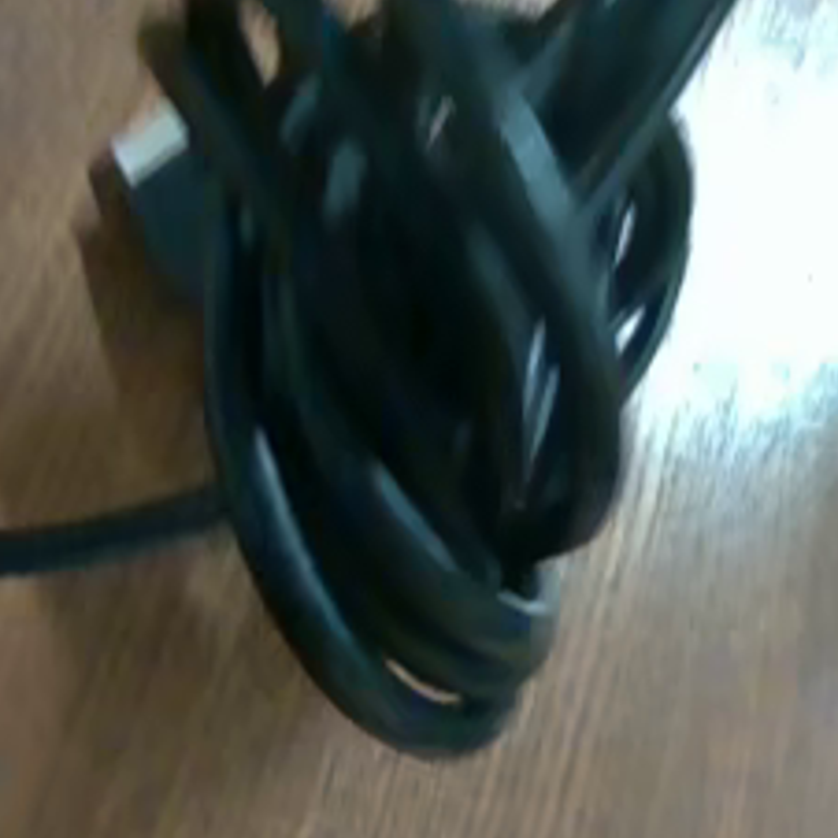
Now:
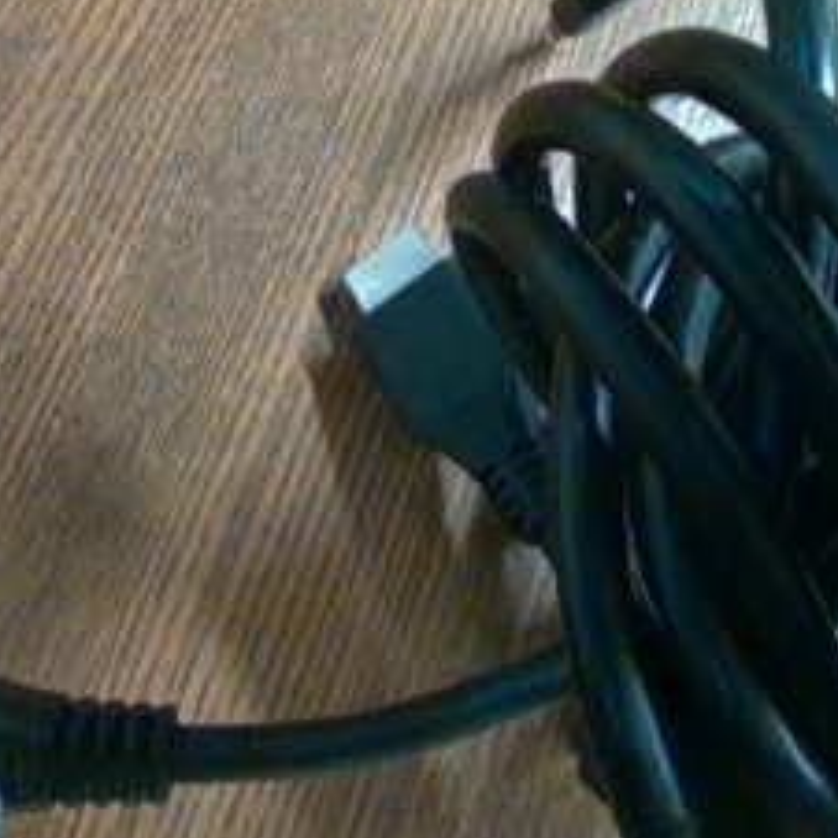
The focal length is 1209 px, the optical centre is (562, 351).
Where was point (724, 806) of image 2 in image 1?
[378, 576]
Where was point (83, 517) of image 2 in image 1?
out of view
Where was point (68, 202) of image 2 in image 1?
out of view
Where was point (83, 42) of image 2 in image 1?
out of view
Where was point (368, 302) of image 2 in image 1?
[136, 174]
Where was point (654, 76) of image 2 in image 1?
out of view
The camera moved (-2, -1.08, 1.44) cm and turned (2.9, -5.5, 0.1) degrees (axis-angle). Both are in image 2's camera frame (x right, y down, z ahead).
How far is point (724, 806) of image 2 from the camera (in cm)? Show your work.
In image 1: (378, 576)
Lens distortion: small
Without the rotation = (378, 576) rotated by (-2.9, 5.5, -0.1) degrees = (495, 638)
Shift in x = 495 − 724 = -229 px
Pixels from centre = 495 − 562 = -67 px
Depth = (focal length × move right − pixels from centre × move ahead) / shift = (1209 × (-2) − (-67) × 1.44) / (-229) = (-2418 − (-96.48)) / (-229) = -2321.52 / (-229) = 10.1 cm
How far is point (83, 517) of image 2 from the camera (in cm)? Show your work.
In image 1: out of view, so can't triangulate
Depth by eye ≈ 16.9 cm
